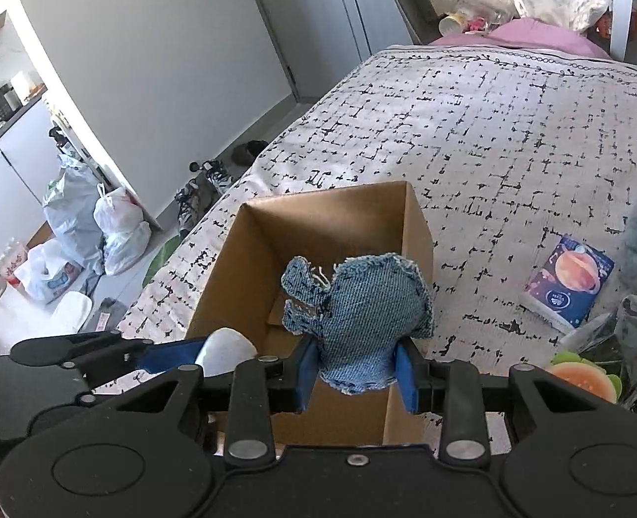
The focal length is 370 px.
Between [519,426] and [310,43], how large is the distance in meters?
1.668

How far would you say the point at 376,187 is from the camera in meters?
0.275

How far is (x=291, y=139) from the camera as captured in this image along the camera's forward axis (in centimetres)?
54.8

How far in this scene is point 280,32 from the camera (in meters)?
1.458

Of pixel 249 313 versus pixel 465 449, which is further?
pixel 249 313

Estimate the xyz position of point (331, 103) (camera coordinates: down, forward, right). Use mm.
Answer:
(-258, 582, 18)

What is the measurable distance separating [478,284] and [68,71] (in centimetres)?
133.1

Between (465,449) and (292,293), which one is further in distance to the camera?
(292,293)

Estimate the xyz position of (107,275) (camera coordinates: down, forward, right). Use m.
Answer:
(0.070, 1.361, -0.882)

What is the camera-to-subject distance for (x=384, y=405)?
257 millimetres

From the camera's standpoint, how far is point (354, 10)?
3.850 ft

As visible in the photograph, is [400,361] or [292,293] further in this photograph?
[292,293]

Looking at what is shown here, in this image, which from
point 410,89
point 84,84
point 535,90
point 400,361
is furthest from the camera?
point 84,84

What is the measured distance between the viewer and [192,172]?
1.441 metres

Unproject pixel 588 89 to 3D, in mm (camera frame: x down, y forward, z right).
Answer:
(-253, 395, 389)

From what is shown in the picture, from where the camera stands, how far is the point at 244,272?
32.2cm

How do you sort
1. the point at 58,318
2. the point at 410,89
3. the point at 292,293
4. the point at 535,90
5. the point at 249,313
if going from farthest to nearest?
the point at 58,318 > the point at 410,89 > the point at 535,90 > the point at 249,313 > the point at 292,293

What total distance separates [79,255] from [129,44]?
85.5 centimetres

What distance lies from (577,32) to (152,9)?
1353 millimetres

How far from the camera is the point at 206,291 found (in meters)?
0.280

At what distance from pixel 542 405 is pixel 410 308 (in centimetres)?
6.9

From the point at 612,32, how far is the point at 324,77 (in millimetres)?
1252

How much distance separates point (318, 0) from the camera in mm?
1214
